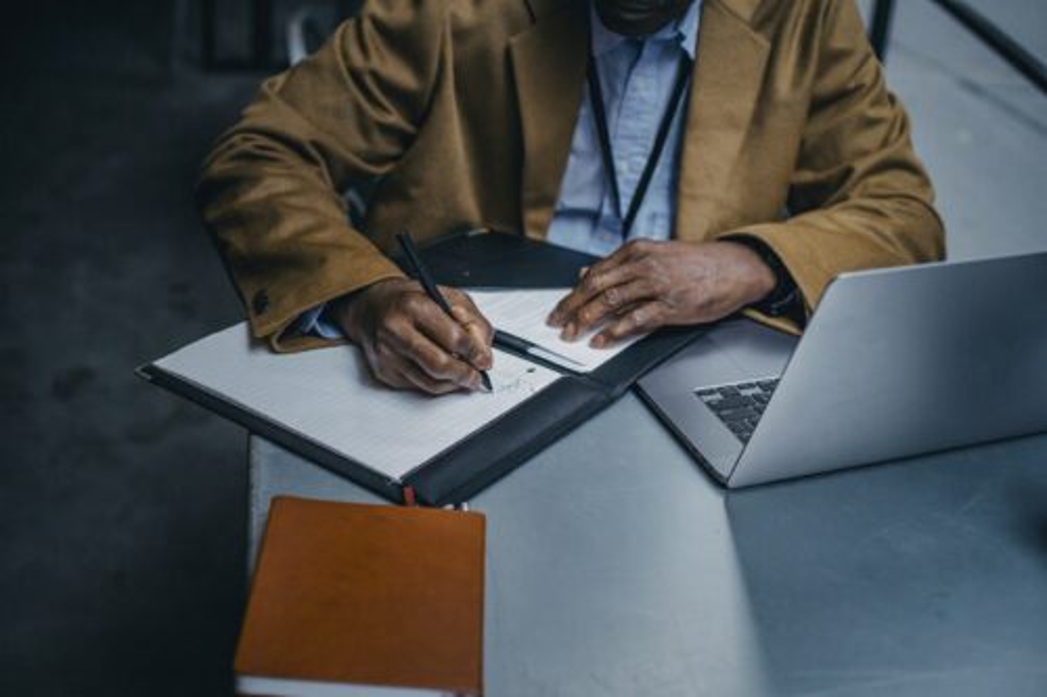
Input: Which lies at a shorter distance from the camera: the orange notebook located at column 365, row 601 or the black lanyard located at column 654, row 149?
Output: The orange notebook
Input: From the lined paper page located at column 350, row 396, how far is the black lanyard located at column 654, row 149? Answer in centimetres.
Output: 48.4 cm
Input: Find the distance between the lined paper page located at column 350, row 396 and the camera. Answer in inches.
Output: 49.8 in
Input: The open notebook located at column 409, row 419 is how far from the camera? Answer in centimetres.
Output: 124.1 cm
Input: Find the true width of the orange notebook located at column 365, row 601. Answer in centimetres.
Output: 15.1 cm
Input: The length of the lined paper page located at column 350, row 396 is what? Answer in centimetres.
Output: 29.3 cm
